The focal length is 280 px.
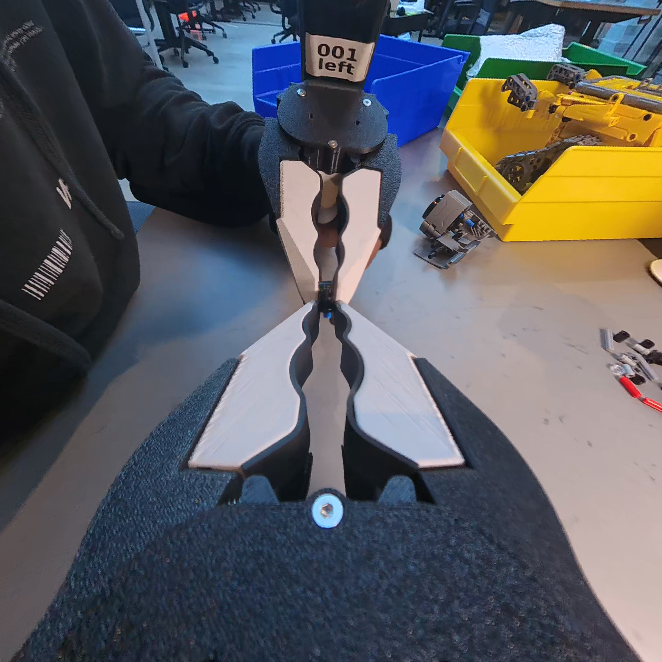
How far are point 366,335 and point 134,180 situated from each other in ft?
1.158

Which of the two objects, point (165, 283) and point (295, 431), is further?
point (165, 283)

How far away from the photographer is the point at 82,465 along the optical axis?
16.3 centimetres

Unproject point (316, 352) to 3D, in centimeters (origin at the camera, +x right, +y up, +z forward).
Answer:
(-1.1, -1.7, 22.0)

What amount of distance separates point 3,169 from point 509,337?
0.354 m

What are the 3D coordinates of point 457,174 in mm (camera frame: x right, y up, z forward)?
(173, 213, 379)

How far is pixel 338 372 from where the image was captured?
0.689 ft

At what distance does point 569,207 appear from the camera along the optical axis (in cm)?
28.3

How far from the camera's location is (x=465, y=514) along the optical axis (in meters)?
0.054

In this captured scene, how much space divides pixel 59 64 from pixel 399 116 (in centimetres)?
38.2

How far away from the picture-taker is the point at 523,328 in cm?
24.4

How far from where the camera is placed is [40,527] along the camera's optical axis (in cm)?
14.5

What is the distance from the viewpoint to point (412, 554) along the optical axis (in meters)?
0.046

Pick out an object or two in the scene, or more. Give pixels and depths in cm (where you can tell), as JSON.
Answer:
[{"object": "blue bin", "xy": [411, 97], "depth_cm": 39.8}, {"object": "black hoodie", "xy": [72, 179], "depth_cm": 19.7}, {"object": "blue pin", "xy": [328, 315]}, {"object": "grey assembly", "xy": [450, 229], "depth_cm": 30.8}]

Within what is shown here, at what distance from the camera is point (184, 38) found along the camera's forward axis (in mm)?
3205

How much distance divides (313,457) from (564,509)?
151 mm

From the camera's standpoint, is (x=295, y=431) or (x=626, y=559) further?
(x=626, y=559)
